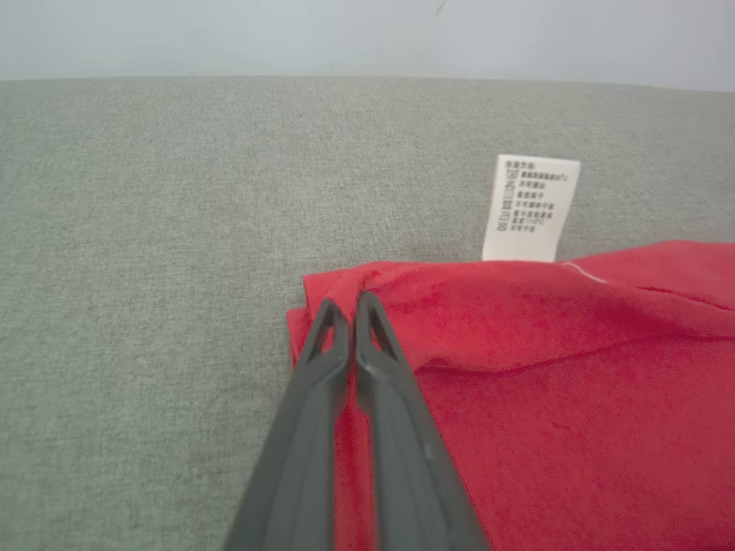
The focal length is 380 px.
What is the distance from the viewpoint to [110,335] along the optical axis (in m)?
0.135

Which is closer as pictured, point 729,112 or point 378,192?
point 378,192

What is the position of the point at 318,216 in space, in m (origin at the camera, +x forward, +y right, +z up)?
(0.187, -0.024, 0.030)

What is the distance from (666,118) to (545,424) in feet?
1.006

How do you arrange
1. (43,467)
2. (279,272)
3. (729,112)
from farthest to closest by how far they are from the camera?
(729,112)
(279,272)
(43,467)

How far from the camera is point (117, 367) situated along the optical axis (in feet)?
0.424

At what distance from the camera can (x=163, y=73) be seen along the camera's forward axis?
16.50 inches

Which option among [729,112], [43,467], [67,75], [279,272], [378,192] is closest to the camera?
[43,467]

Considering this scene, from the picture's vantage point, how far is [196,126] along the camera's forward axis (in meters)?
0.223

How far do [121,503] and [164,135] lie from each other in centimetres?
19.3

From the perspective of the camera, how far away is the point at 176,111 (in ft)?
0.761

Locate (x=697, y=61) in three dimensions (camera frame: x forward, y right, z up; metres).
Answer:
(0.546, 0.463, 0.301)

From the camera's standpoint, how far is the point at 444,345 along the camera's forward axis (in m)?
0.142

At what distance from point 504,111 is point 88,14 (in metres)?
0.421

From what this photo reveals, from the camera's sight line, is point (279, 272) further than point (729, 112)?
No

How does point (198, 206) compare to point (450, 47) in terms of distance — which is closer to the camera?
point (198, 206)

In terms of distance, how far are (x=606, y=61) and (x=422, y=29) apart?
0.266 m

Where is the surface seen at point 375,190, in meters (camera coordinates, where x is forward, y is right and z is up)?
(0.204, 0.004, 0.046)

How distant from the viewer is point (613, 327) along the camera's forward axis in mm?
163

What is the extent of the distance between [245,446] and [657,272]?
196 mm

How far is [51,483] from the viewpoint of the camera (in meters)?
0.106

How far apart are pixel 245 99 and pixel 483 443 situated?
0.248 m

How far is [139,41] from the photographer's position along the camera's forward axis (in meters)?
0.389
